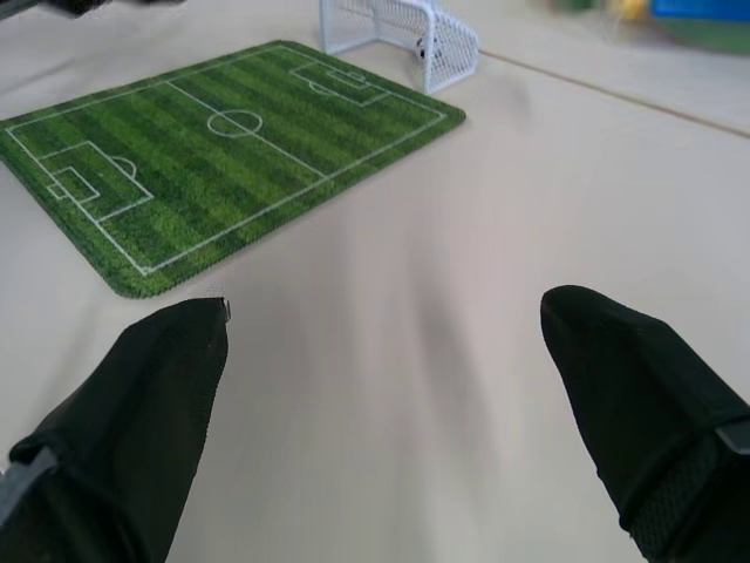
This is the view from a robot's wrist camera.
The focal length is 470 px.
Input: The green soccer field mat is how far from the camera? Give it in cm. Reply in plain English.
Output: It's roughly 24.1 centimetres from the lens.
